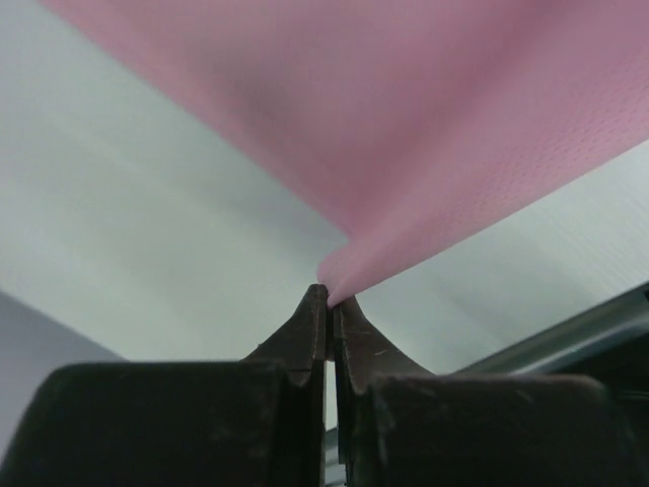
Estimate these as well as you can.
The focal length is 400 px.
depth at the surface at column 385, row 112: 0.145 meters
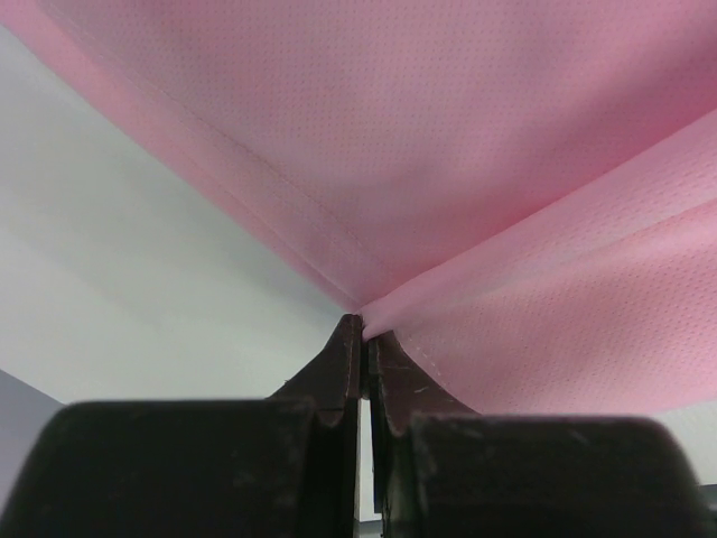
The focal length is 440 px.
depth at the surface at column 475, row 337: 0.146 meters
